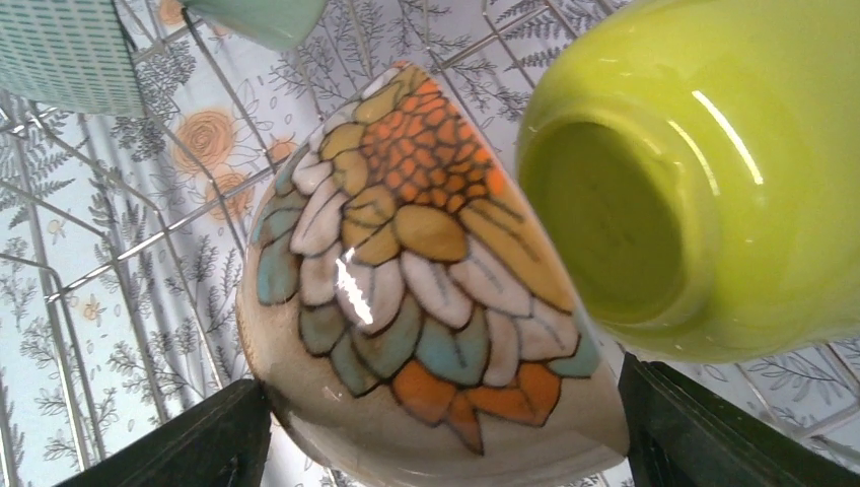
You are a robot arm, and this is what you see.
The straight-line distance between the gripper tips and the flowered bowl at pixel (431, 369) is 30 mm.
